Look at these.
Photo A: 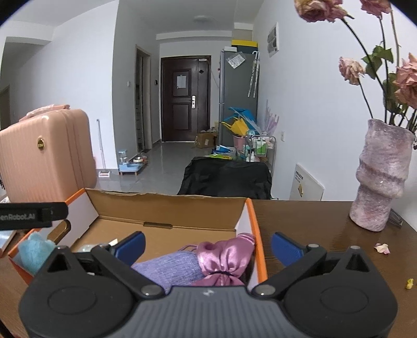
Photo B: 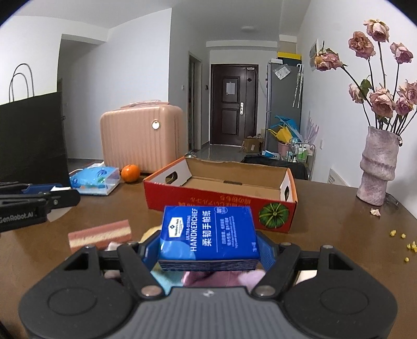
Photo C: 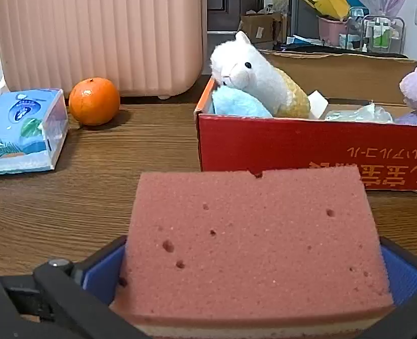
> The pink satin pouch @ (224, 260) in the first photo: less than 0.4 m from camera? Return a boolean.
True
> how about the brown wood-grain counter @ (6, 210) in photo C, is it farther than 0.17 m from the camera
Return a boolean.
True
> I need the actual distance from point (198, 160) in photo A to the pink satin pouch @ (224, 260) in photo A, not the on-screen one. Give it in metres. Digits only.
0.98
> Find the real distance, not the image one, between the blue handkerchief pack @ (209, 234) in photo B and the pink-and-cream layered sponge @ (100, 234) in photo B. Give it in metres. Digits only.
0.20
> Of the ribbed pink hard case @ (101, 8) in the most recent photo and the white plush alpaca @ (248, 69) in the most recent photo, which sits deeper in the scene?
ribbed pink hard case
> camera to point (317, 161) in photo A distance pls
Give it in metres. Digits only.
1.01
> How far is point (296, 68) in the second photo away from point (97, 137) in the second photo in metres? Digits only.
3.72
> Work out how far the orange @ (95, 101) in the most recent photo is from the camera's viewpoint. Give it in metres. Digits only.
0.43
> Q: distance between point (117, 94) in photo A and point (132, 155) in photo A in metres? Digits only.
1.14
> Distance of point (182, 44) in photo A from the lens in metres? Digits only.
3.56
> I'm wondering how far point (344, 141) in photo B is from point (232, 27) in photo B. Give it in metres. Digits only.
3.37
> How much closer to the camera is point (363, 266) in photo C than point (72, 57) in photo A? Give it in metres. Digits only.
1.71
